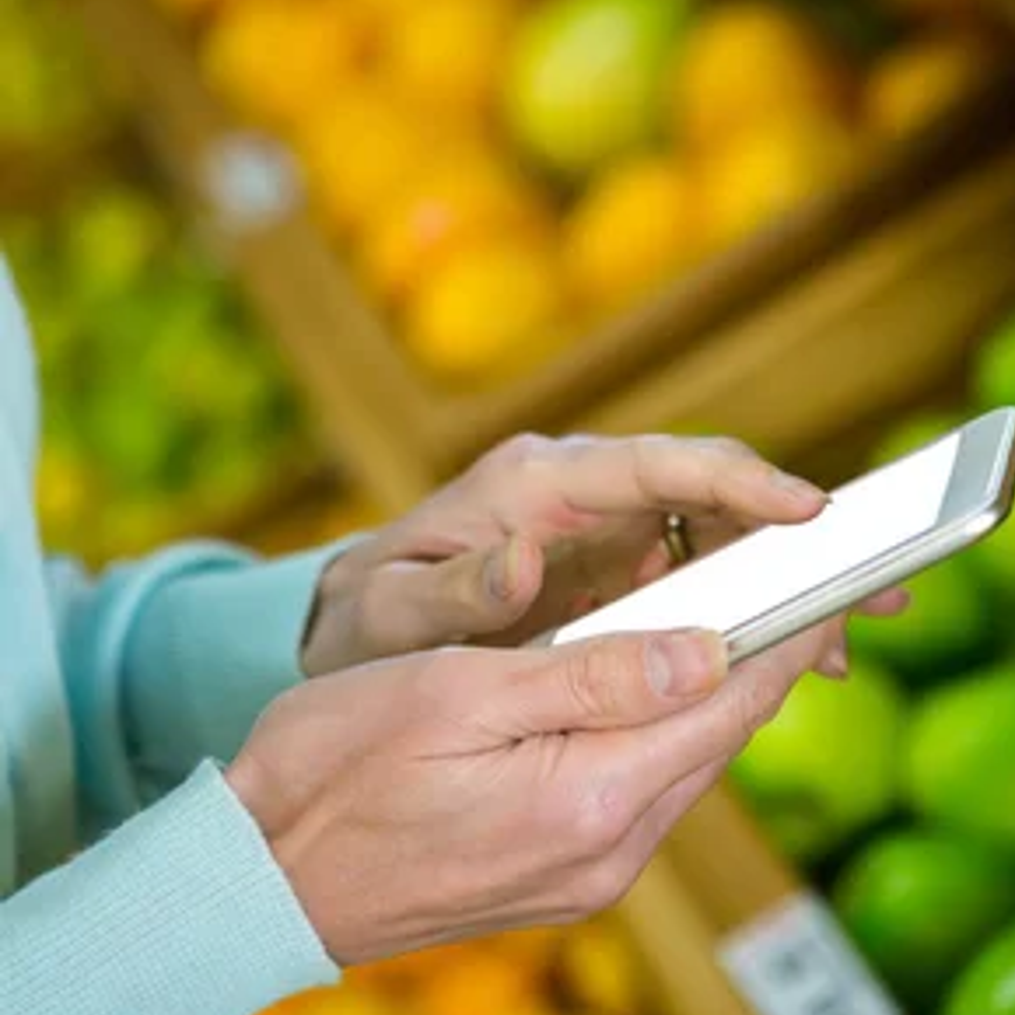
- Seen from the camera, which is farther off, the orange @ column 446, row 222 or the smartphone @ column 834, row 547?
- the orange
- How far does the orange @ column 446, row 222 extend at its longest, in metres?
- 0.079m
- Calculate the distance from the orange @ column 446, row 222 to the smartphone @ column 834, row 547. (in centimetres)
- 66.5cm
